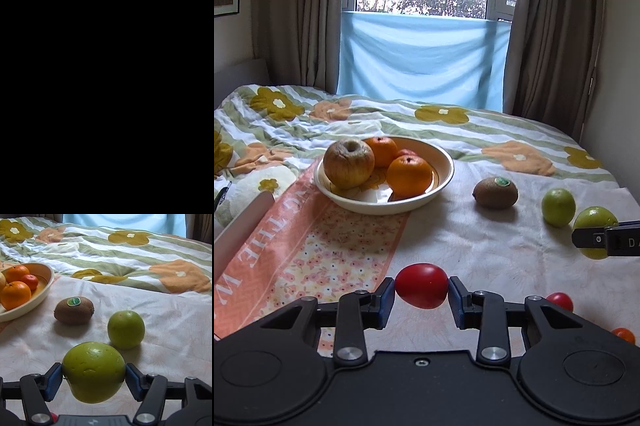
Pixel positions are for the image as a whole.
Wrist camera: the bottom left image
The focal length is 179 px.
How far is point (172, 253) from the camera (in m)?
0.832
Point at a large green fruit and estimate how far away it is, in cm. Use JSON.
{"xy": [94, 370], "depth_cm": 11.9}
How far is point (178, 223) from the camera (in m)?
1.193
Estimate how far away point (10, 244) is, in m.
1.060
